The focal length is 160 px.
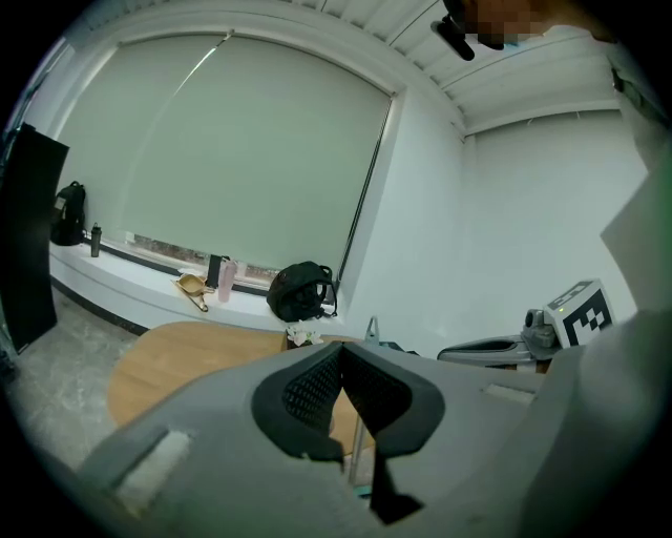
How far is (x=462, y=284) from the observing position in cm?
129.2

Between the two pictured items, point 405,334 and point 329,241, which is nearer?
point 329,241

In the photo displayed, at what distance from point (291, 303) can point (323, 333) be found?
335mm

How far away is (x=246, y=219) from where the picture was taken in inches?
35.42

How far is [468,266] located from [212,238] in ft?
6.857

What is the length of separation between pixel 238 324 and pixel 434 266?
1580mm

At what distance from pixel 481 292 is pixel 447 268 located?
41.0 centimetres

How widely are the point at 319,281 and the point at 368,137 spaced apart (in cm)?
123.5

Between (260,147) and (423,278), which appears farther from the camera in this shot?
(423,278)

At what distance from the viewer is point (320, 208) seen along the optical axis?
42.39 inches

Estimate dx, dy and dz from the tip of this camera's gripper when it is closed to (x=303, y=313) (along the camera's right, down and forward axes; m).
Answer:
(-0.211, 0.224, 0.798)

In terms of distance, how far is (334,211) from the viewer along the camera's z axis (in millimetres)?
1121

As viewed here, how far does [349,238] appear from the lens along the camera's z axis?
1.208 m

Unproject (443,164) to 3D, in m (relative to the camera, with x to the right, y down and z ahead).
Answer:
(1.020, -0.994, 1.210)

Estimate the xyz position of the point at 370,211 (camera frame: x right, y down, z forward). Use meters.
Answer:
(0.229, -0.398, 1.093)

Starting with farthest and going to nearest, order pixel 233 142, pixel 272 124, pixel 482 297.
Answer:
pixel 482 297 > pixel 272 124 > pixel 233 142

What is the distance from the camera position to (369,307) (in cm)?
111.8

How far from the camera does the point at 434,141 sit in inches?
44.27

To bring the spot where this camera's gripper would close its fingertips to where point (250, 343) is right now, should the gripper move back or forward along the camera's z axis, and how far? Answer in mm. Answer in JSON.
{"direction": "forward", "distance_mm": 380}

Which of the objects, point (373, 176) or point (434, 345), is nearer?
point (373, 176)

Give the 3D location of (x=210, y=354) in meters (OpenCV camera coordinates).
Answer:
(-0.382, 0.263, 0.363)

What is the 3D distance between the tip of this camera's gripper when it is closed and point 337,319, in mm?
1025

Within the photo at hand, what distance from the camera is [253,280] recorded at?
3.935 feet

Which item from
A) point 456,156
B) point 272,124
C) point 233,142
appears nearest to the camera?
point 233,142

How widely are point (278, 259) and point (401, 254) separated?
891 mm

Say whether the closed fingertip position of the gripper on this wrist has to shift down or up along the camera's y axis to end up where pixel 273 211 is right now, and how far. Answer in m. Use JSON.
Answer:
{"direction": "up", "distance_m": 0.413}

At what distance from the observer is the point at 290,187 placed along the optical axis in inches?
38.03
